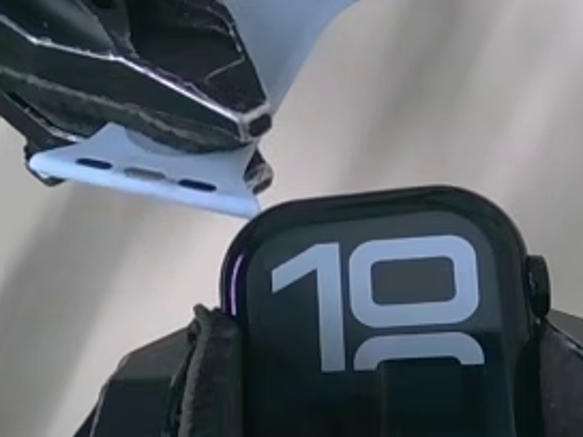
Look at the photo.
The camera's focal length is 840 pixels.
Work out whether the strap located at [157, 168] or pixel [204, 423] is the more distant one. Return JSON.
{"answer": "strap located at [157, 168]"}

I need to know if pixel [61, 61] is closer than 18 cm to the camera. Return JSON.
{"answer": true}

What's the range from the camera to pixel [564, 328] (cm)? Return JSON.
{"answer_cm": 9.0}

Distance of pixel [436, 245] relative to the strap located at [157, 168] (cm)? Return JSON.
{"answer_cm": 3.7}

